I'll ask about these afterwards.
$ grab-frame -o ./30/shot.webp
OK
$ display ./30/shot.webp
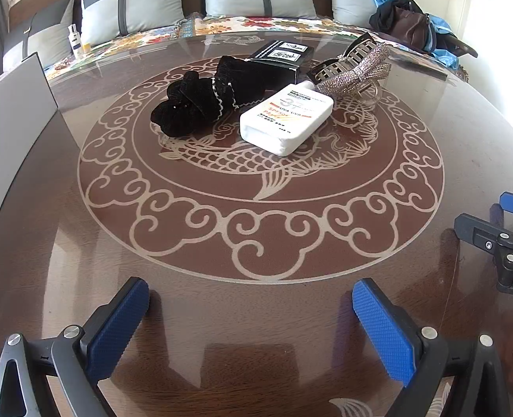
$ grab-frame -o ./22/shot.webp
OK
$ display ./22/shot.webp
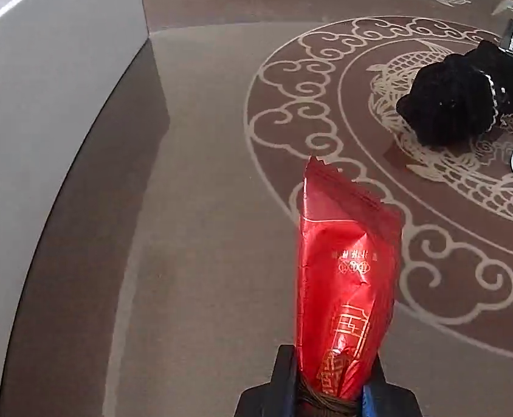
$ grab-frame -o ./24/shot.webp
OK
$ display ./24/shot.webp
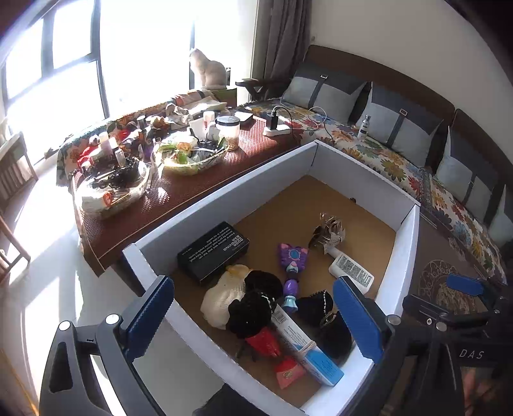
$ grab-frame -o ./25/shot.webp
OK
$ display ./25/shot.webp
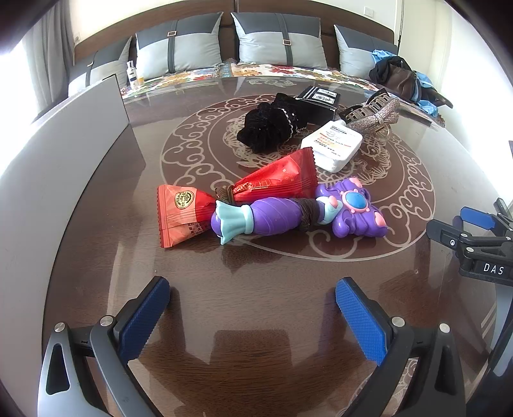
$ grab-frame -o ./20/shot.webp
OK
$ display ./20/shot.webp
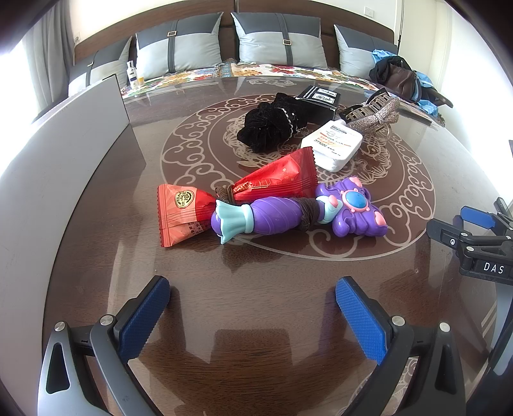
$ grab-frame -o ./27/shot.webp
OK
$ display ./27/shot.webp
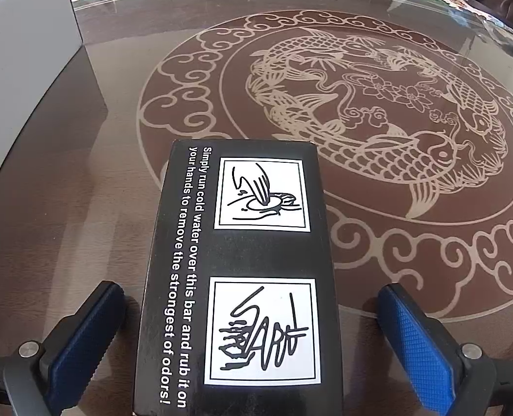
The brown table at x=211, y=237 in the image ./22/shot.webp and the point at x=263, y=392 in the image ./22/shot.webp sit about 84 millimeters from each other.
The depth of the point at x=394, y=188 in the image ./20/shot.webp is 168 millimeters.
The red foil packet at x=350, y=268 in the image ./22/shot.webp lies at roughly 90 millimeters from the camera.
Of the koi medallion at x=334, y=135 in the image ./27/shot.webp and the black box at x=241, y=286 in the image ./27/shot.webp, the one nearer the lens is the black box.
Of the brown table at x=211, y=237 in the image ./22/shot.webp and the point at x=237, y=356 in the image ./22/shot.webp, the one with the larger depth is the brown table at x=211, y=237 in the image ./22/shot.webp.
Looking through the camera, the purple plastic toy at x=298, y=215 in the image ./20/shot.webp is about 114 millimeters away.
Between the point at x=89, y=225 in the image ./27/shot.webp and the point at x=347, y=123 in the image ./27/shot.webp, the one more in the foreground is the point at x=89, y=225 in the image ./27/shot.webp.
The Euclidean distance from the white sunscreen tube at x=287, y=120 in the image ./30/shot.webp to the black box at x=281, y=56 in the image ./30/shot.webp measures 104 millimeters.
